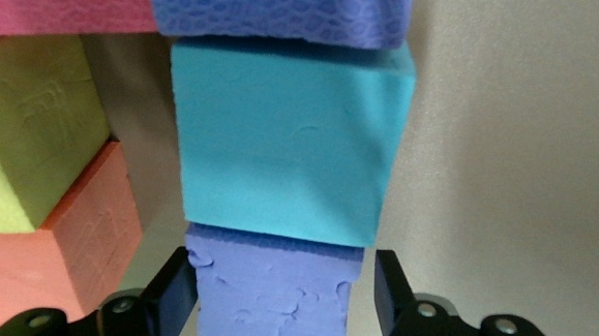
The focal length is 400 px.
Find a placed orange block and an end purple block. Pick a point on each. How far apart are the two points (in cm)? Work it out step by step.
Placed orange block: at (82, 225), depth ≈ 15.7 cm
End purple block: at (272, 307), depth ≈ 14.5 cm
Difference in the image plane ≈ 8.1 cm
Depth difference = 15.7 - 14.5 = 1.2 cm
Distance = √(difference in the image plane² + depth difference²) = √(8.1² + 1.2²) = 8.2 cm
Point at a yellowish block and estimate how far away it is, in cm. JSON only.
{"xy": [35, 132], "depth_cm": 13.5}
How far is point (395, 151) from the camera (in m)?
0.107
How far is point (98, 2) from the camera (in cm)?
9.4
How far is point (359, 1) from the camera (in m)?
0.086
